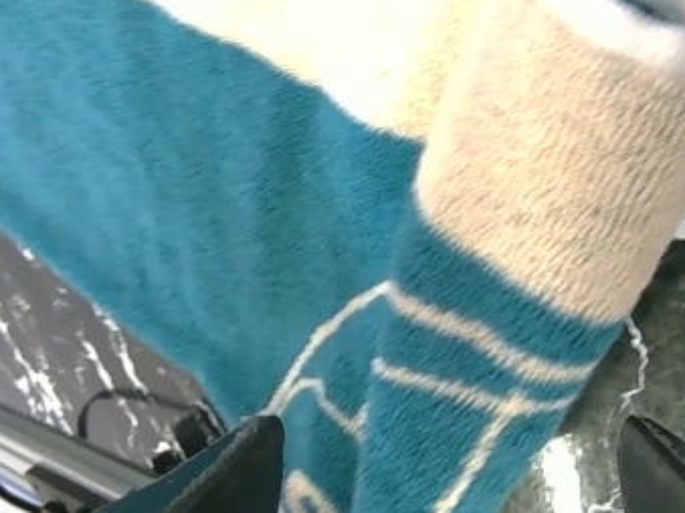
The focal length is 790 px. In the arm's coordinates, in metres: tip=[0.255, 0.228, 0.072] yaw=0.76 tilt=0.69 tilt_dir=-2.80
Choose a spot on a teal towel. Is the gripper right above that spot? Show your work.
Teal towel: at (502, 322)
Spot straight below the gripper: (486, 399)
Gap right in the picture ≈ 0.001 m
Gap up in the picture ≈ 0.017 m
Picture right, in the arm's axes = (cos(yaw), sin(yaw)) = (cos(0.76), sin(0.76)) = (0.725, 0.689)
Picture up, in the arm's axes = (-sin(yaw), cos(yaw)) = (-0.689, 0.725)
Move = gap right * picture right + gap up * picture up = 0.001 * (0.725, 0.689) + 0.017 * (-0.689, 0.725) = (-0.011, 0.013) m
New position = tip + move = (0.255, 0.228) + (-0.011, 0.013) = (0.244, 0.241) m
Length of the move = sqrt((-0.011)^2 + 0.013^2) = 0.017 m
Lined up (within 0.02 m)? 0.017 < 0.02, so yes
